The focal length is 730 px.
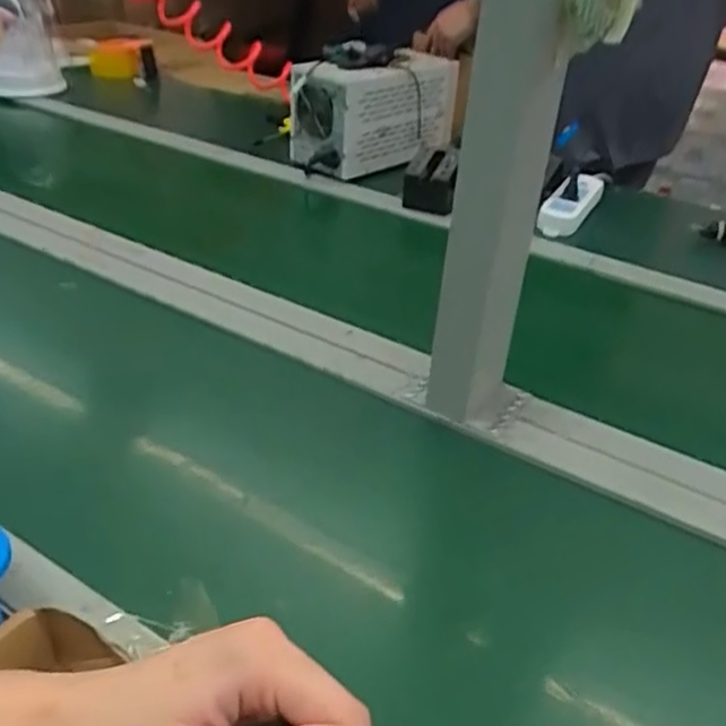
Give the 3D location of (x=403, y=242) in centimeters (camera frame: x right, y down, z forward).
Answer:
(5.5, -16.5, 100.3)

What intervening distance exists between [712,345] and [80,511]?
1777 millimetres

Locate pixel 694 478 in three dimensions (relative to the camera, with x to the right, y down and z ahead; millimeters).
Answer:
(274, 96, 604)

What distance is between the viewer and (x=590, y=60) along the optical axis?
1.267 m

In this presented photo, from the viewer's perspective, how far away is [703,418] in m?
1.141

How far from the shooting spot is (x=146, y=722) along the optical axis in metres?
0.241

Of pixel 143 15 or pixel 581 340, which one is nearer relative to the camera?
pixel 581 340

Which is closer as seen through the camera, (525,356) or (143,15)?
(525,356)

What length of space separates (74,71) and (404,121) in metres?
0.873

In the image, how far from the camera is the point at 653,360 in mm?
1018

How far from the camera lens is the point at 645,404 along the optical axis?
43.59 inches

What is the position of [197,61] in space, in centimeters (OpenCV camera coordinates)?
(-34.8, -63.3, 153.6)

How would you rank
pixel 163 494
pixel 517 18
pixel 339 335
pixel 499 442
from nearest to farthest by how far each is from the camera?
pixel 517 18, pixel 499 442, pixel 339 335, pixel 163 494

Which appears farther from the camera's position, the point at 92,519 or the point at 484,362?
the point at 92,519

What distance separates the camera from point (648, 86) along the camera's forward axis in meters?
1.341

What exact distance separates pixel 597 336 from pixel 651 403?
207 millimetres

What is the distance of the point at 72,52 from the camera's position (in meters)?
1.707

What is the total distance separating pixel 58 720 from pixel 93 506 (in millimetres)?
1993

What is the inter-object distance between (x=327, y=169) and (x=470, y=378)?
56.4cm

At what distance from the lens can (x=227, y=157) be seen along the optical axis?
3.884ft

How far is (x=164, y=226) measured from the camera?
1421 millimetres

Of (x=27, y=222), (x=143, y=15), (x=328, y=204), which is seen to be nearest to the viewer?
(x=27, y=222)

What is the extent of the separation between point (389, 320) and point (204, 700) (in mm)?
661
